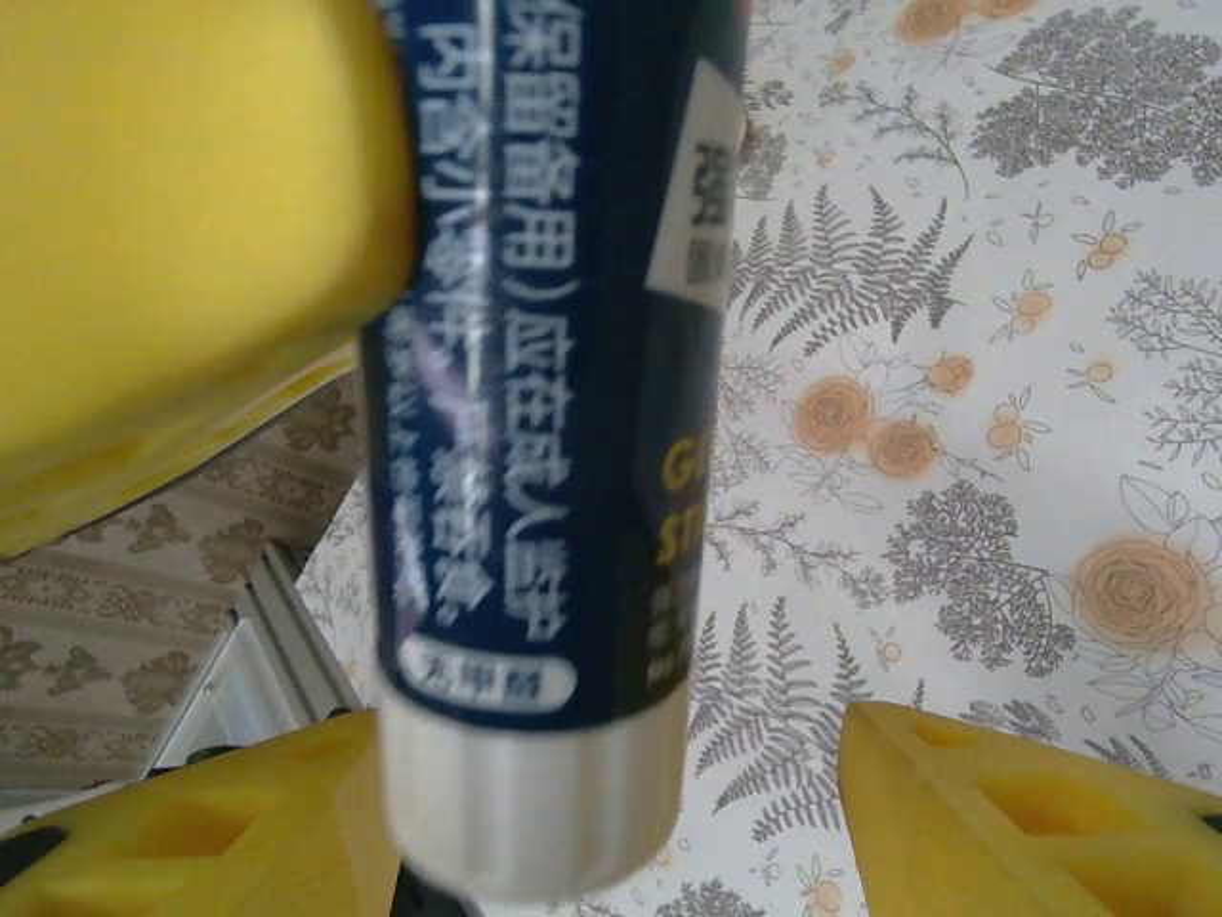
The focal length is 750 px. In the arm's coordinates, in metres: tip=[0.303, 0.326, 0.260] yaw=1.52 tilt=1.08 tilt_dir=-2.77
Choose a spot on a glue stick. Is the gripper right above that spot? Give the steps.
Glue stick: at (541, 373)
Spot straight below the gripper: (1036, 806)
Gap right in the picture ≈ 0.035 m, after correcting for the viewing angle (in raw pixels, the point is left of the landing spot)
Gap up in the picture ≈ 0.012 m
Picture right, in the arm's axes = (cos(yaw), sin(yaw)) = (cos(1.52), sin(1.52)) = (0.051, 0.999)
Picture up, in the arm's axes = (-sin(yaw), cos(yaw)) = (-0.999, 0.051)
Move = gap right × picture right + gap up × picture up = 0.035 × (0.051, 0.999) + 0.012 × (-0.999, 0.051) = (-0.010, 0.036) m
Goal = tip + move = (0.303, 0.326) + (-0.010, 0.036) = (0.293, 0.362) m
Distance to move = √((-0.010)² + 0.036²) = 0.037 m
Lined up (within 0.02 m)? 0.037 ≥ 0.02, so no
